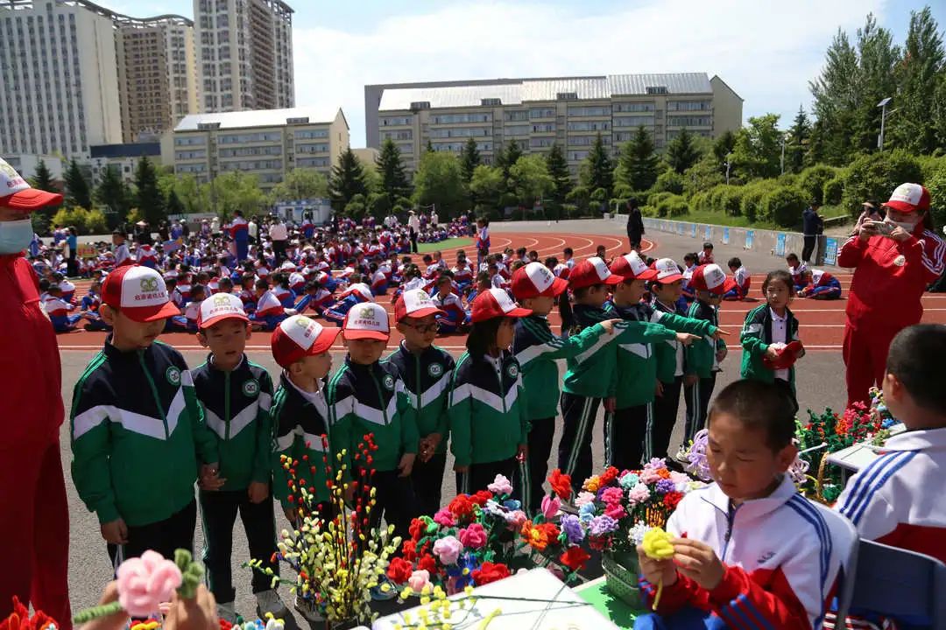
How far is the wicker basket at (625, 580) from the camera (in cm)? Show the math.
Edges: (626, 551), (633, 609)
Real span ≈ 21.0 cm
Span in pixels = √((633 − 626)² + (609 − 551)²) = 58 px
Focal length ≈ 680 px
Depth = focal length × real span ÷ span in pixels = 680 × 21.0 ÷ 58 = 246.2 cm
